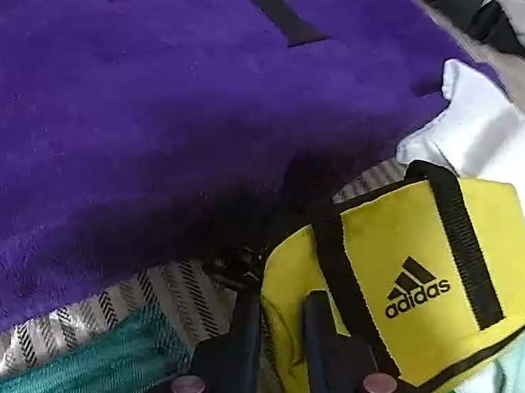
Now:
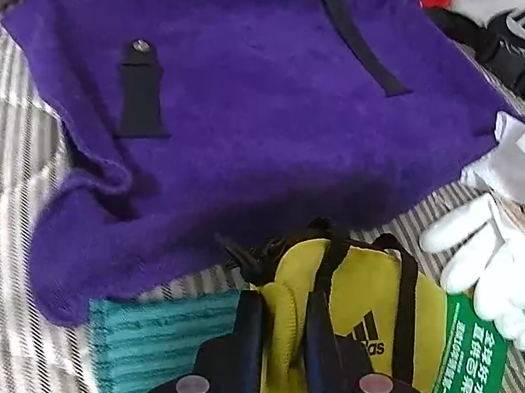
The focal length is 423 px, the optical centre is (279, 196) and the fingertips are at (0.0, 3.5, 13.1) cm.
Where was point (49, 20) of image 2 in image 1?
out of view
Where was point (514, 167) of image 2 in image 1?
[472, 137]
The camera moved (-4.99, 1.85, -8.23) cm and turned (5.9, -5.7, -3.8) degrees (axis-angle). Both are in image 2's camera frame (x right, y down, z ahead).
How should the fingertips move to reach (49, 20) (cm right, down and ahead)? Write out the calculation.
Match in image 1: out of view, so can't triangulate
Depth by eye ≈ 21.8 cm
Right of the camera ≈ -14.2 cm
Down from the camera ≈ -11.0 cm
From the fingertips = (right, down, depth) − fingertips = (-14.2, -11.0, 21.8) − (0.0, 3.5, 13.1) = (-14.2, -14.5, 8.7) cm
Between the fingers? no
